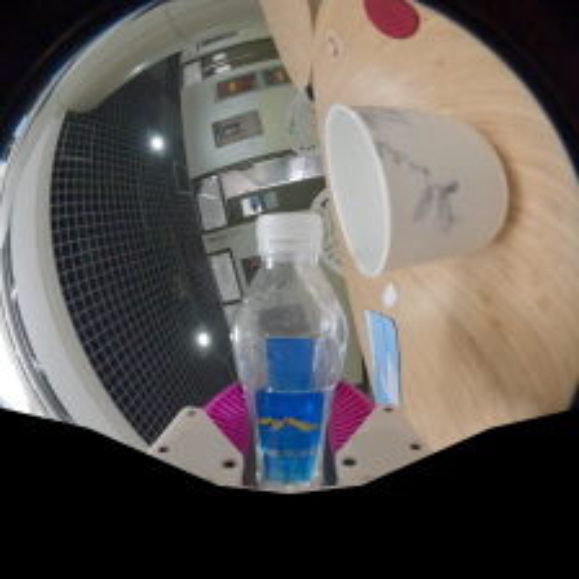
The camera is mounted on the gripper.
As far as I can tell, the spot at pixel x=195, y=231 is 3.62 meters from the camera.
The picture puts the spot at pixel x=200, y=107 at a depth of 3.35 meters.
The depth of the spot at pixel x=233, y=378 is 3.77 meters.
The spot at pixel x=195, y=166 lies at roughly 3.71 meters from the camera.
From the viewpoint of this photo, the spot at pixel x=104, y=257 is 1.54 meters away.
